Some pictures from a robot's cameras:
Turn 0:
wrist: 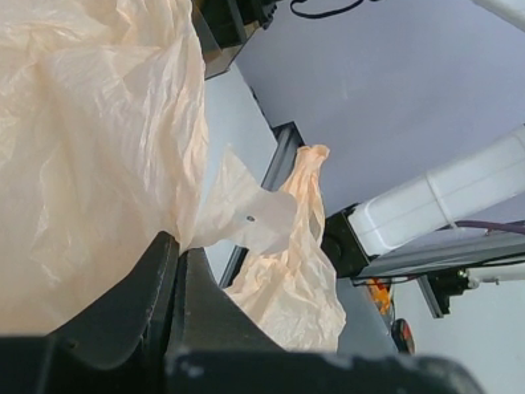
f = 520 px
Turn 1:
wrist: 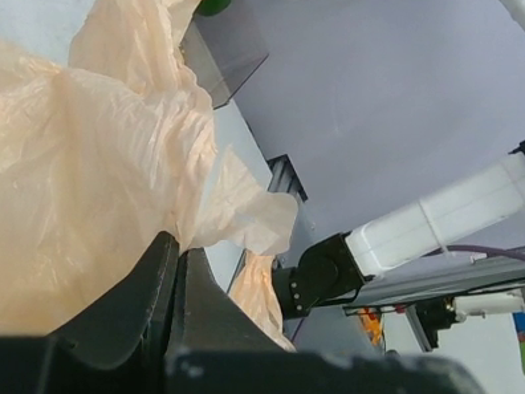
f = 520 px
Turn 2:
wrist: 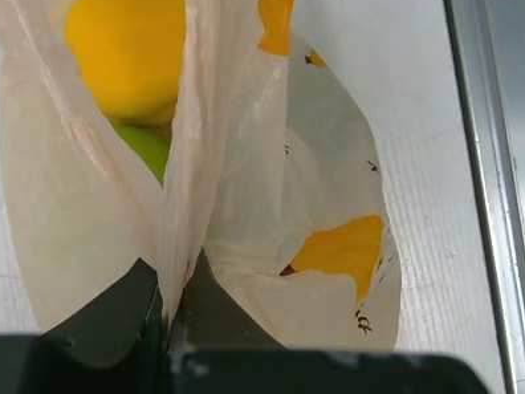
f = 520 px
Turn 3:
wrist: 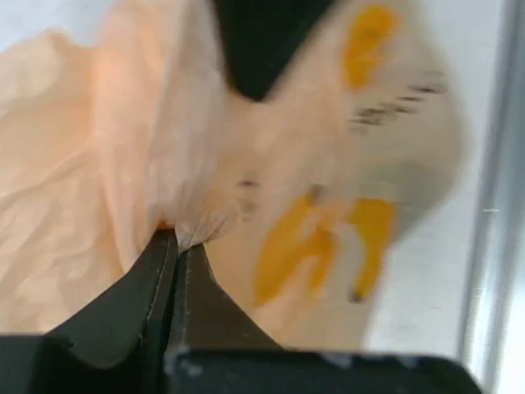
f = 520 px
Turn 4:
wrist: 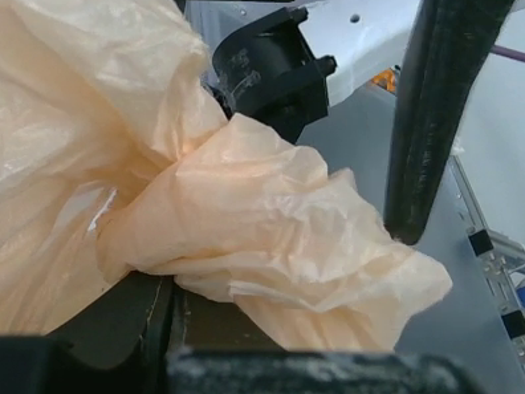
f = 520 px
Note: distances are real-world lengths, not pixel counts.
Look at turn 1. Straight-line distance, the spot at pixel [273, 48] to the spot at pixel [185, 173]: 0.674 m.
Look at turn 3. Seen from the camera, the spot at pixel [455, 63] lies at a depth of 0.350 m.
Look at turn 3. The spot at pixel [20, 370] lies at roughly 0.032 m from the camera.
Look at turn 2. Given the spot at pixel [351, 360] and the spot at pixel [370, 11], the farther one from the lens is the spot at pixel [370, 11].
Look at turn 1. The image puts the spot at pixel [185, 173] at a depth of 0.156 m.
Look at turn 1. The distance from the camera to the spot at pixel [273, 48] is 0.793 m.
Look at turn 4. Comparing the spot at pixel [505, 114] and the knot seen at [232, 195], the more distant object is the spot at pixel [505, 114].
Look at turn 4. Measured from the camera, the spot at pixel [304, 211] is 0.103 m away.
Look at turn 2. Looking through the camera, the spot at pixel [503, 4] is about 0.318 m away.
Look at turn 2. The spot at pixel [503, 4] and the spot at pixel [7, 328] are 0.360 m apart.
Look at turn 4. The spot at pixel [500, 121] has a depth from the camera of 2.280 m.
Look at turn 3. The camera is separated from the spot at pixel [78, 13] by 0.347 m.
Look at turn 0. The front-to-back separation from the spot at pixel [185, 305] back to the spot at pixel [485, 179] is 0.413 m.
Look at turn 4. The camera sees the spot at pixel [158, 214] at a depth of 0.102 m.
